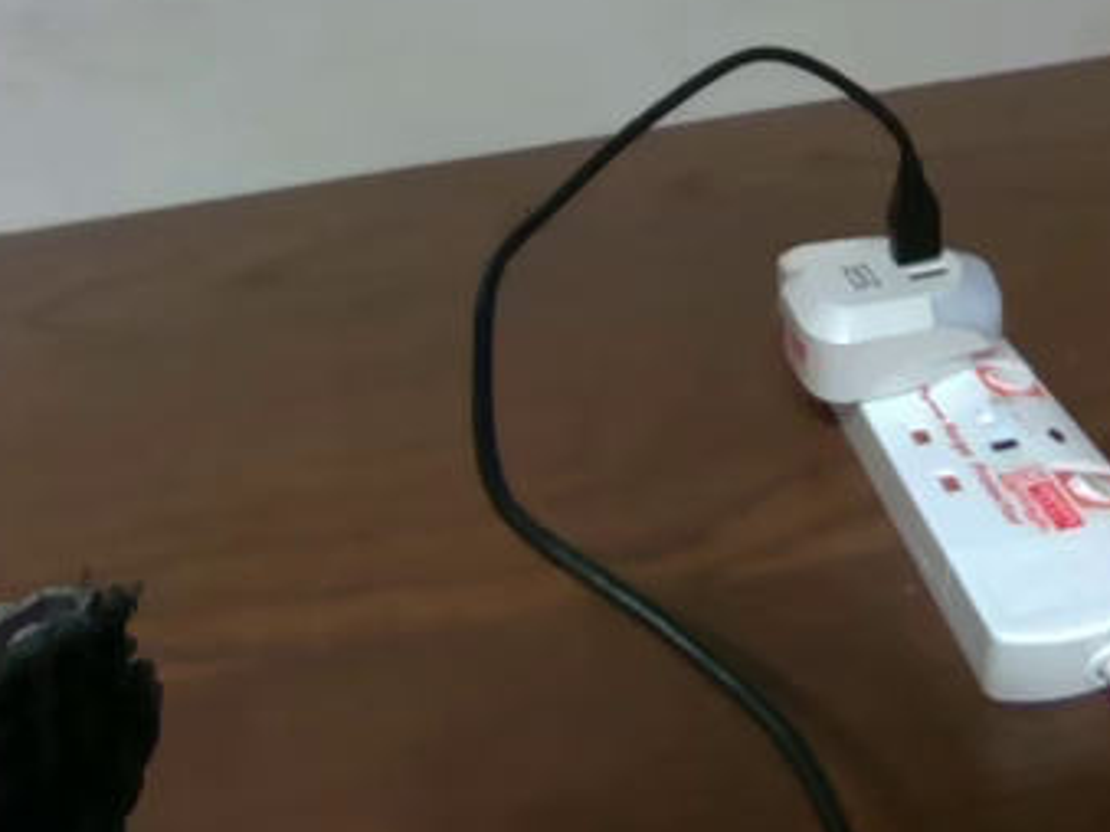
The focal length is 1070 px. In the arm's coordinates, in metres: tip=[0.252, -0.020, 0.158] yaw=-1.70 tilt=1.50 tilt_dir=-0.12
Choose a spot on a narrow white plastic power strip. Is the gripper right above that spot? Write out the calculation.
Narrow white plastic power strip: pixel (1052, 561)
Where the gripper would land: below the picture
Error right in the picture ≈ 0.099 m
Error up in the picture ≈ 0.146 m
Picture right, in the arm's axes = (cos(yaw), sin(yaw)) = (cos(-1.70), sin(-1.70)) = (-0.129, -0.992)
Picture up, in the arm's axes = (-sin(yaw), cos(yaw)) = (0.992, -0.129)
Move = error right × picture right + error up × picture up = 0.099 × (-0.129, -0.992) + 0.146 × (0.992, -0.129) = (0.132, -0.117) m
Goal = tip + move = (0.252, -0.020) + (0.132, -0.117) = (0.384, -0.137) m
Length of the move = √(0.132² + (-0.117)²) = 0.176 m
Lined up (within 0.02 m)? 0.176 ≥ 0.02, so no
